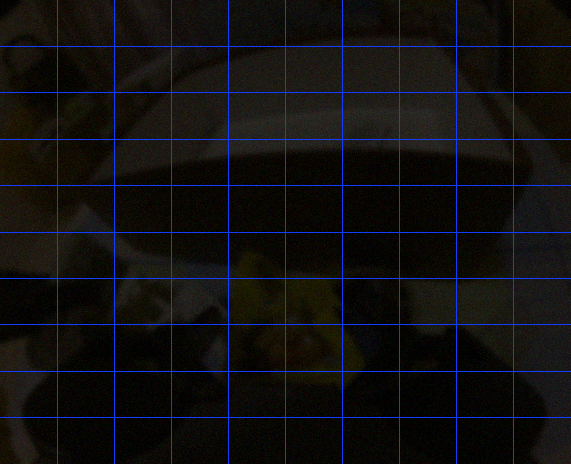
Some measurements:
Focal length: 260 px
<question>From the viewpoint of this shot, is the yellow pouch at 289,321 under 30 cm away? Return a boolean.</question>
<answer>true</answer>
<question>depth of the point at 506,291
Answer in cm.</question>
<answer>15 cm</answer>
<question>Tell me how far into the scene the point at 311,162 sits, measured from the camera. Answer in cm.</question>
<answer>11 cm</answer>
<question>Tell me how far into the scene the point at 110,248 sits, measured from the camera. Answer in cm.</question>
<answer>32 cm</answer>
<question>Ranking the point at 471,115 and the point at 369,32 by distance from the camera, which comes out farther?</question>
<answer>the point at 369,32</answer>
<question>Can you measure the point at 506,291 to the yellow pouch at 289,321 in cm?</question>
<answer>17 cm</answer>
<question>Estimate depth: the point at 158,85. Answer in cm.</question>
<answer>38 cm</answer>
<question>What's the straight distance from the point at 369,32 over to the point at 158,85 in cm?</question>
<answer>36 cm</answer>
